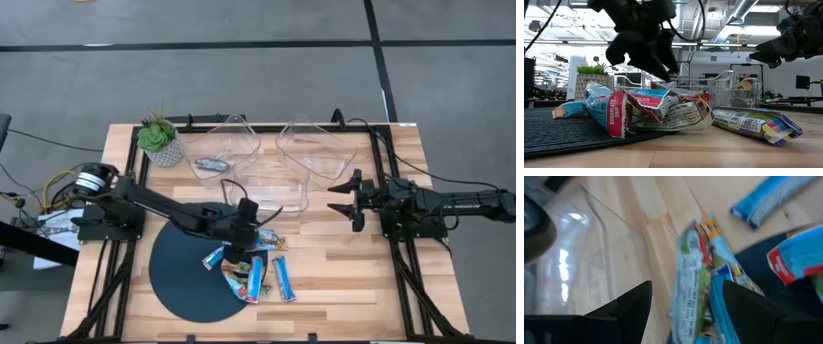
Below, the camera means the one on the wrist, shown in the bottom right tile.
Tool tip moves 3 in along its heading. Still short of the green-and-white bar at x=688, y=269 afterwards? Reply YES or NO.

NO

